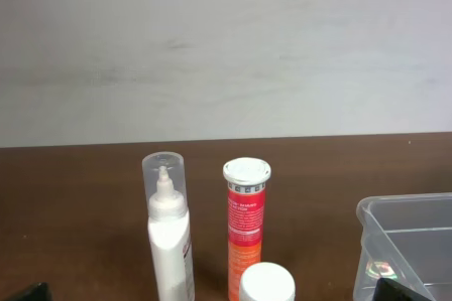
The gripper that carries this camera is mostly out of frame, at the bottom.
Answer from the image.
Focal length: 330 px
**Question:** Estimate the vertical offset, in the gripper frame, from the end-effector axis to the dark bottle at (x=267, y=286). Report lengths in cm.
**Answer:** 5.5 down

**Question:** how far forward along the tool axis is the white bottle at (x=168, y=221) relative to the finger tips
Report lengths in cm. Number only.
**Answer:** 13.4

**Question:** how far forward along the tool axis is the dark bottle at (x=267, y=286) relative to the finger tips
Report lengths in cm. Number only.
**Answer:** 6.2

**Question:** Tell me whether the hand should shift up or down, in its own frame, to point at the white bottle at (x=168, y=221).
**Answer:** down

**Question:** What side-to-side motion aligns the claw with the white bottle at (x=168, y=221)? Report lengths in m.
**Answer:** 0.034 to the left

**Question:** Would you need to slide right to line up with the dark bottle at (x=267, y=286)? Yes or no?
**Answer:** yes

